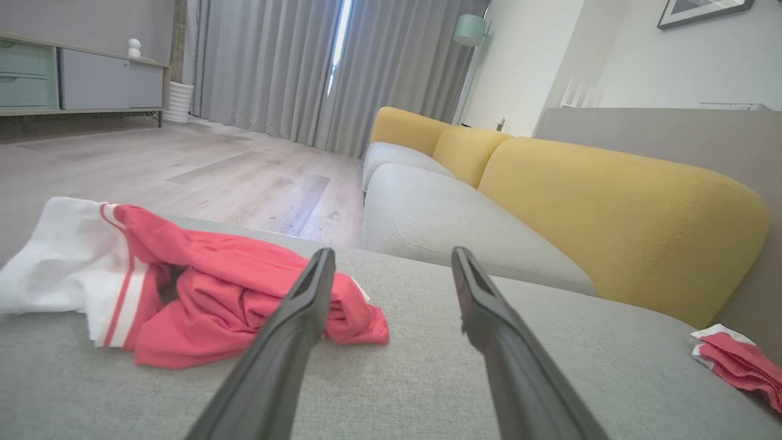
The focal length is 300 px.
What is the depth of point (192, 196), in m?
1.35
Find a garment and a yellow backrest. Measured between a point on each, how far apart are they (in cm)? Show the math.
Garment: pixel (101, 252), depth ≈ 23.4 cm
Yellow backrest: pixel (658, 223), depth ≈ 68.8 cm
Offset across the image ≈ 86.9 cm
Depth offset = 68.8 − 23.4 = 45.4 cm
Distance = √(offset across the image² + depth offset²) = √(86.9² + 45.4²) = 98.0 cm
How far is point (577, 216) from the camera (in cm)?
93.5
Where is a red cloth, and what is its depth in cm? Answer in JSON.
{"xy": [188, 333], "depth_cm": 20.0}
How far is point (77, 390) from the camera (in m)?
0.17
